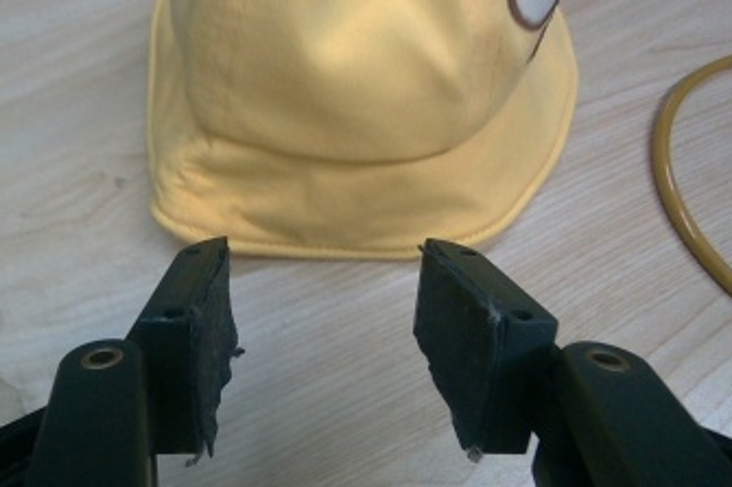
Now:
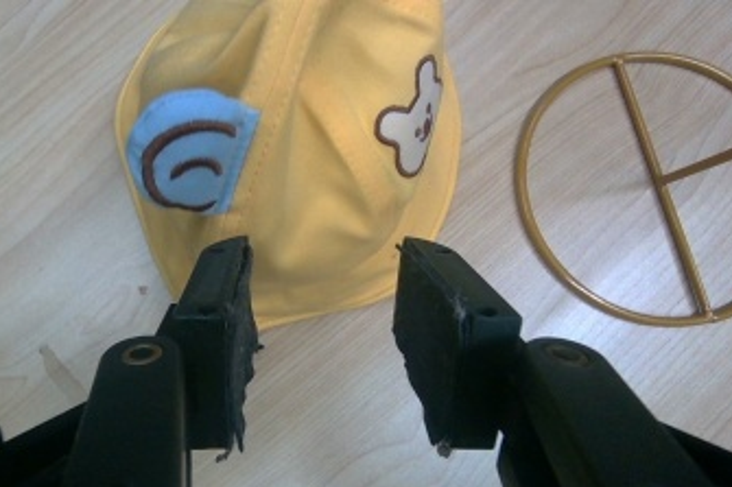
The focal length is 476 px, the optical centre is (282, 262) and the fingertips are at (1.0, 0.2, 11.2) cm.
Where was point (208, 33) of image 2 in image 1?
out of view
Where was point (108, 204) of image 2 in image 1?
[117, 88]
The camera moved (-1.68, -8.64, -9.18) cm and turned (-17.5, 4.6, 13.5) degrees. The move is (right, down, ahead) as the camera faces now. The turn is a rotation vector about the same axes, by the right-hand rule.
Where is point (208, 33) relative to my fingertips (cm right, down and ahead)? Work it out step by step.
In image 1: out of view, so can't triangulate
Depth ≈ 18.2 cm
Right of the camera = (x - centre x) · depth / focal length = (208 - 282) · 18.2 / 476 = -2.8 cm
Down from the camera = (y - centre y) · depth / focal length = (33 - 262) · 18.2 / 476 = -8.8 cm
From the fingertips = (right, down, depth) - fingertips = (-2.8, -8.8, 18.2) - (1.0, 0.2, 11.2) = (-3.8, -9.0, 7.0) cm
Between the fingers? no
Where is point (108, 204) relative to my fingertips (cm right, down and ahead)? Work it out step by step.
In image 1: (117, 88)
Lens distortion: small
With the camera's turn undone = (117, 88) rotated by (17.5, -4.6, -13.5) degrees = (-24, -52)
Parallax in y = -52 - 204 = -256 px
Pixels from centre = -52 - 262 = -314 px
Depth = (focal length · move down - pixels from centre · move ahead) / parallax = (476 · (-8.64) - (-314) · (-9.18)) / (-256) = (-4112.64 - 2882.52) / (-256) = -6995.16 / (-256) = 27.3 cm
Right of the camera = (x - centre x) · depth / focal length = (108 - 282) · 27.3 / 476 = -10.0 cm
Down from the camera = (y - centre y) · depth / focal length = (204 - 262) · 27.3 / 476 = -3.3 cm
From the fingertips = (right, down, depth) - fingertips = (-10.0, -3.3, 27.3) - (1.0, 0.2, 11.2) = (-11.0, -3.5, 16.1) cm
Between the fingers? no
